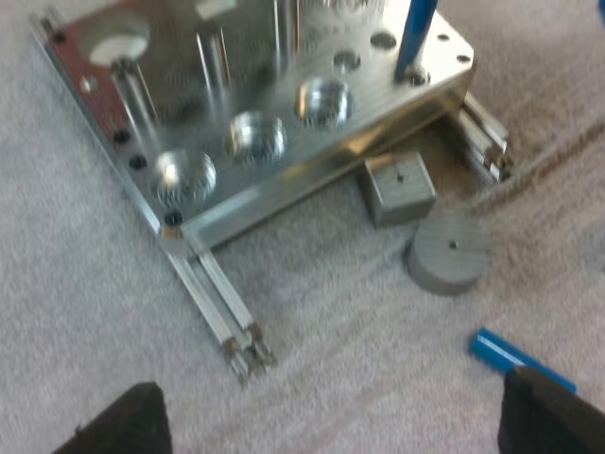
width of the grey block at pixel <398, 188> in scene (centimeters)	4.5
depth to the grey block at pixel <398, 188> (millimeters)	387
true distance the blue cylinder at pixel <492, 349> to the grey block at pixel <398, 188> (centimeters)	11.9
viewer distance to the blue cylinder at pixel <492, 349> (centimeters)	35.7
